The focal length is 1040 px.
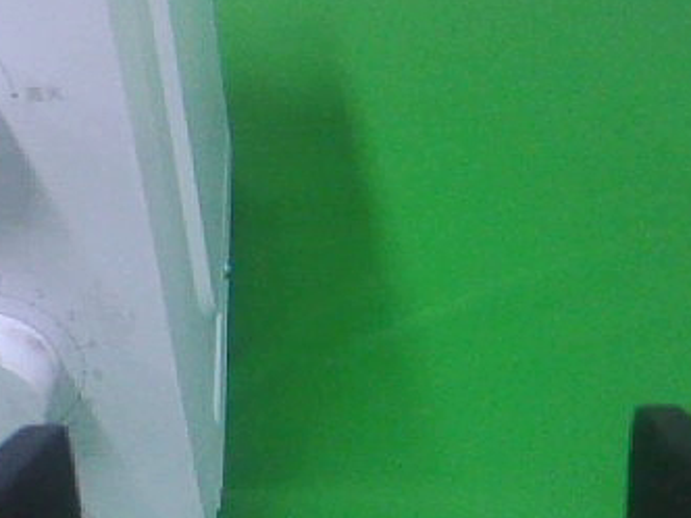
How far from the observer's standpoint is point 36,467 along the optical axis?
4.70 inches

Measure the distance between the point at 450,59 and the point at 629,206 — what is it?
18.4cm

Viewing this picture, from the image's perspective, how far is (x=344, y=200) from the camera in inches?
20.09

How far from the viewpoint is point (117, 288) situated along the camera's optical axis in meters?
0.254

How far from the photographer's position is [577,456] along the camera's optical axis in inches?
14.65

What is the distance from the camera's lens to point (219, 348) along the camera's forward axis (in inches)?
14.69

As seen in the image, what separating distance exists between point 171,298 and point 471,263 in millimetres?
220

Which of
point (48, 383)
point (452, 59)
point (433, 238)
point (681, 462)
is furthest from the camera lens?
point (452, 59)

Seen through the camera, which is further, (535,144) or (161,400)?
(535,144)

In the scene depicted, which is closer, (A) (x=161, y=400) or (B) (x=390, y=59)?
(A) (x=161, y=400)

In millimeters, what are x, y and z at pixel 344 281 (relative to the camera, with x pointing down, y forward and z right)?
(10, 456, 0)

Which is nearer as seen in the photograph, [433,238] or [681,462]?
[681,462]

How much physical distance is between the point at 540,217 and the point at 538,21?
238 mm

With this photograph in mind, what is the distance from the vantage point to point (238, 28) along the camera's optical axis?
26.99 inches

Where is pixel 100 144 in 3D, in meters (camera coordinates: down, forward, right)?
(-0.026, 0.231, -0.055)

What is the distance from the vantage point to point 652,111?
585mm

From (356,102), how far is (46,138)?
0.381 meters

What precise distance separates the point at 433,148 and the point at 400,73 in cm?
9.3

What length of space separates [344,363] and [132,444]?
14.2 centimetres

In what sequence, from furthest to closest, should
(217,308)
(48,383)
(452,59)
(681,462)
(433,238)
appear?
(452,59) > (433,238) > (217,308) > (48,383) > (681,462)

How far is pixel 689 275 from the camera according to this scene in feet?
1.514

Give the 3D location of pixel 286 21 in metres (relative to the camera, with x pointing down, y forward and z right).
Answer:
(-0.159, 0.692, -0.040)

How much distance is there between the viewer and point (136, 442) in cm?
28.3
